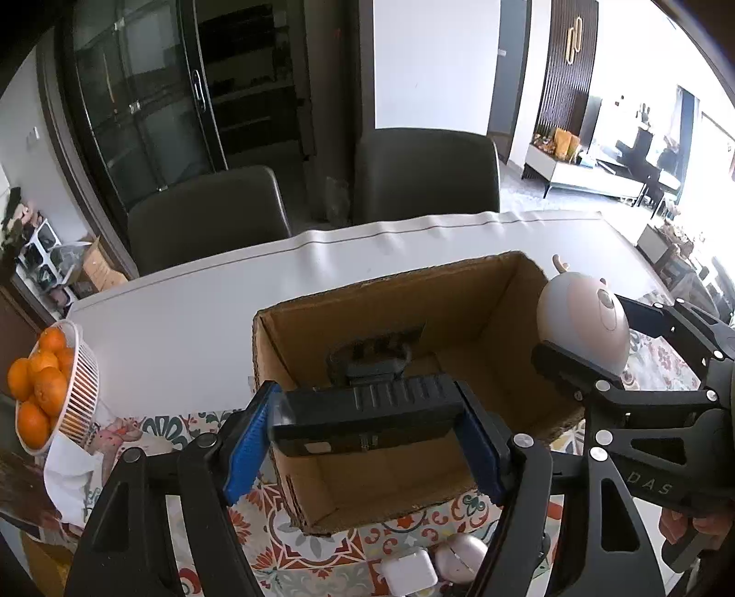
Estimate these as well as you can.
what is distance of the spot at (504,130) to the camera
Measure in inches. 101.0 inches
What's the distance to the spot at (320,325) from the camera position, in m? 0.207 meters
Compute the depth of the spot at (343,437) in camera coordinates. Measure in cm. 9.0 centimeters
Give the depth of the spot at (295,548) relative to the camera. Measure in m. 0.202 meters
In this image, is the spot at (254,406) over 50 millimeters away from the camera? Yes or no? yes
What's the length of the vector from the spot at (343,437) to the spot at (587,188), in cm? 310.7 centimeters
